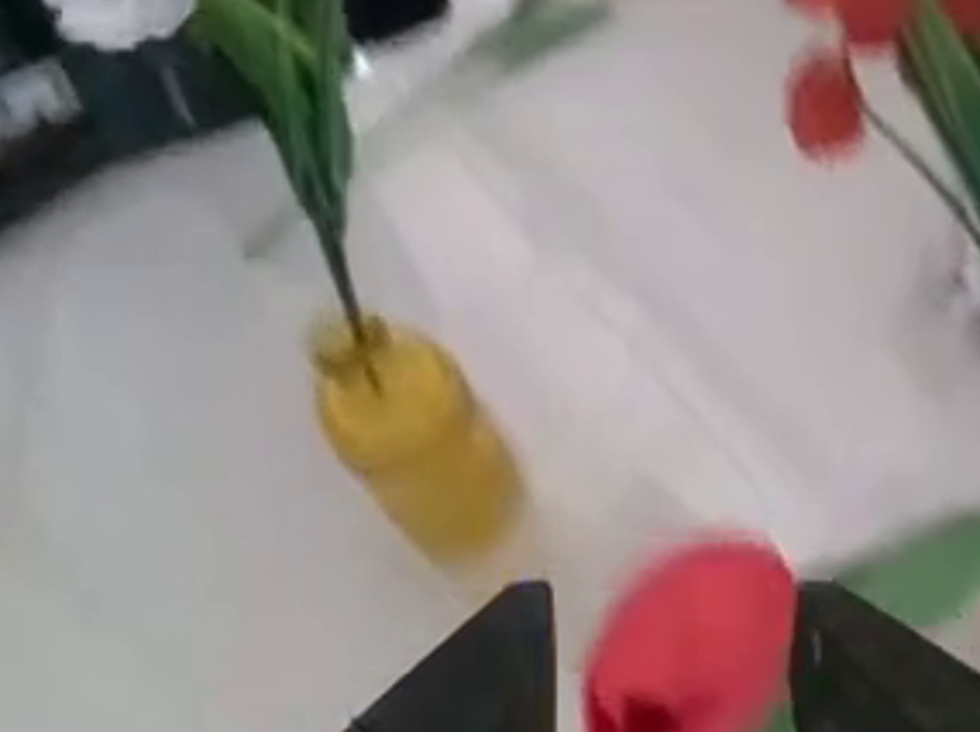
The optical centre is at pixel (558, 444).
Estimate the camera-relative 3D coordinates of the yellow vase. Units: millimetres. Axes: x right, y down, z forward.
(-63, -2, 451)
